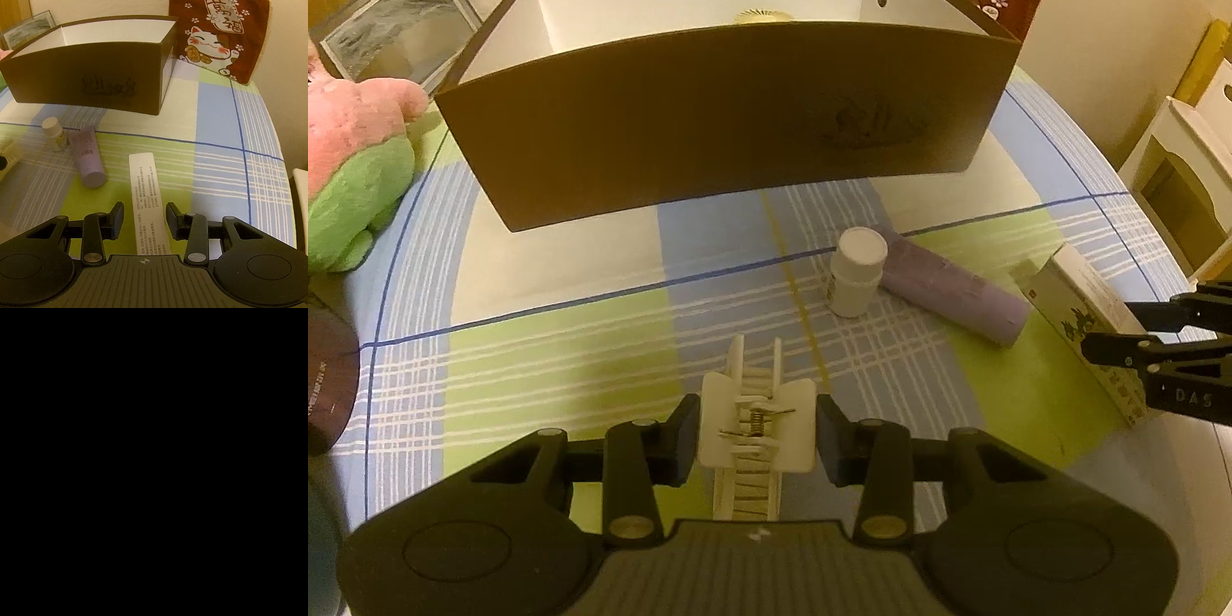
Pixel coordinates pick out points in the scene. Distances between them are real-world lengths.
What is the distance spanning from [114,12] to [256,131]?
1.895ft

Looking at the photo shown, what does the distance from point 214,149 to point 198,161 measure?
0.033 meters

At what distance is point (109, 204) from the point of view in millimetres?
189

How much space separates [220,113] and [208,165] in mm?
115

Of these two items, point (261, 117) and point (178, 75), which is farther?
point (178, 75)

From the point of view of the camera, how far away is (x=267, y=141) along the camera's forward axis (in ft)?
0.833

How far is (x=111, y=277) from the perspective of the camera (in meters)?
0.045

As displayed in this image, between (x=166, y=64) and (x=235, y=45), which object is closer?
(x=166, y=64)

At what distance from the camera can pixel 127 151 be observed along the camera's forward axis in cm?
23.4

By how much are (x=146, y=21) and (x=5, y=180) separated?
1.449 ft

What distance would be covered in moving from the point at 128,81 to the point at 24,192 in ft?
0.697

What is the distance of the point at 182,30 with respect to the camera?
34.5 cm

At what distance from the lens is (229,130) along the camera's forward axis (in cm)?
26.3

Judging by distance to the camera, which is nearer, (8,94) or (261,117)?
(261,117)

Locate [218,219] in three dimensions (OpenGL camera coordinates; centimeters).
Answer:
(7.3, -7.2, -18.0)

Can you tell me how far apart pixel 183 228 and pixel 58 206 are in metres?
0.160

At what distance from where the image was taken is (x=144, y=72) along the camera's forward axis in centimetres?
21.6

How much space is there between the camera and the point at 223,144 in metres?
0.245

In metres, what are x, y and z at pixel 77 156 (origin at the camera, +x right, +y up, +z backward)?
(-0.092, -0.003, -0.200)

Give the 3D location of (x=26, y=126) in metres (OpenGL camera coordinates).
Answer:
(-0.238, 0.056, -0.267)

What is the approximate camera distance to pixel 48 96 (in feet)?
0.936

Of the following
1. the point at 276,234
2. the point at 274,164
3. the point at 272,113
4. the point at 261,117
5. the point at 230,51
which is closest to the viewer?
the point at 276,234

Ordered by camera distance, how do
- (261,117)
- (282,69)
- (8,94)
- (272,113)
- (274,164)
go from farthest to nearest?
(272,113) → (282,69) → (8,94) → (261,117) → (274,164)
